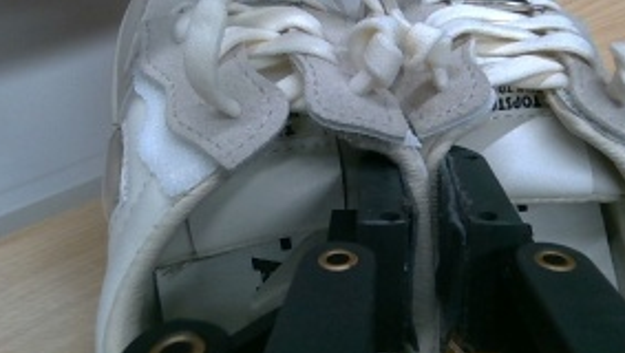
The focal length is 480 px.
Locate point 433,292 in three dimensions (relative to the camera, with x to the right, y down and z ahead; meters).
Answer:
(0.023, 0.022, 0.090)

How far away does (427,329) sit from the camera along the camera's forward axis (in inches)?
3.48

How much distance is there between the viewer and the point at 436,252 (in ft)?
0.297

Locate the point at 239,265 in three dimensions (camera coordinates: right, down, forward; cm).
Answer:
(-1.5, 1.8, 10.2)

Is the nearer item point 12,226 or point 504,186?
point 504,186

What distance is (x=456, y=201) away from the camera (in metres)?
0.083

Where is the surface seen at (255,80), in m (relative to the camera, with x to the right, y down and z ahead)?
(-0.011, -0.019, 0.094)

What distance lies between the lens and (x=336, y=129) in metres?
0.088

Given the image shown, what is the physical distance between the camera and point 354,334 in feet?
0.188

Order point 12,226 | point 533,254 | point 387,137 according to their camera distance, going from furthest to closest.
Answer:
point 12,226, point 387,137, point 533,254

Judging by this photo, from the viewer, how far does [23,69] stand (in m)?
0.214

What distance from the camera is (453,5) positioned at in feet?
0.357

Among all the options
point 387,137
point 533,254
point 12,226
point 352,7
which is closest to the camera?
point 533,254

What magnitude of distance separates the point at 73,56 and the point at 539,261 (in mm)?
212

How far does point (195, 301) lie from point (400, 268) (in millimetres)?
47

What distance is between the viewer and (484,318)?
7.5cm

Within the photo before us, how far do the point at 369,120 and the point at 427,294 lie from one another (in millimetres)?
35

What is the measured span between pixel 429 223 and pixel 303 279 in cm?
3.5

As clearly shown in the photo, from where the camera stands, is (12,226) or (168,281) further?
(12,226)

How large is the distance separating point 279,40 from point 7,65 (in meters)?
0.170

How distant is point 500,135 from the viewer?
102 millimetres

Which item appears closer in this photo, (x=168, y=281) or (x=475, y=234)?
(x=475, y=234)

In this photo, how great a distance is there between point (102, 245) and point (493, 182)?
6.06 inches
